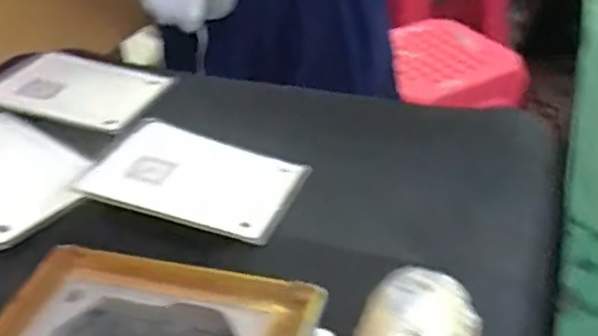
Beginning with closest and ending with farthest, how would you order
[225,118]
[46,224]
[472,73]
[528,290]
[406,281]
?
[406,281]
[528,290]
[46,224]
[225,118]
[472,73]

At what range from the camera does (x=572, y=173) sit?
0.559 meters

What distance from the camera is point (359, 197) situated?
59.2 cm

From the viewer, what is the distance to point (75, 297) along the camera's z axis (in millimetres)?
454

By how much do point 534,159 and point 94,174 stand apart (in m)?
0.389

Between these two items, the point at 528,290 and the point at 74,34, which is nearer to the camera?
the point at 528,290

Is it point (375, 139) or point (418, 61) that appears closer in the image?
point (375, 139)

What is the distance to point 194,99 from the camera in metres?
0.750

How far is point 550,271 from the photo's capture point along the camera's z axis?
1.613 feet

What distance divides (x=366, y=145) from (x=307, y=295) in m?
0.243

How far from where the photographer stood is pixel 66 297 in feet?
1.488

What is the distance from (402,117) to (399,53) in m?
0.641

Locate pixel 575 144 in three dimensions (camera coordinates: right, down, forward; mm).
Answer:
(252, -22, 591)

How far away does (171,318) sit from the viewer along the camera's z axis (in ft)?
1.615

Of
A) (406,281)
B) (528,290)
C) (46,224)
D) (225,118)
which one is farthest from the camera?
(225,118)

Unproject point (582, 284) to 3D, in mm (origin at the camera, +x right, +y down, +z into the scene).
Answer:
(206, 85, 472)

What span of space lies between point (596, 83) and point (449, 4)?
4.270 ft

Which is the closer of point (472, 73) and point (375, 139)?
point (375, 139)

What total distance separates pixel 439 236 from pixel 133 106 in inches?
14.41

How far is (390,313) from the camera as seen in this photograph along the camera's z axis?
40.9cm

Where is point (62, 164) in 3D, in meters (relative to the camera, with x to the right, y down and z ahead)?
(-0.226, -0.003, 0.623)

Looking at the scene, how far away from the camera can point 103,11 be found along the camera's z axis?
127.2 centimetres

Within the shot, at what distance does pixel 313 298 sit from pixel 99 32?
104.1 cm
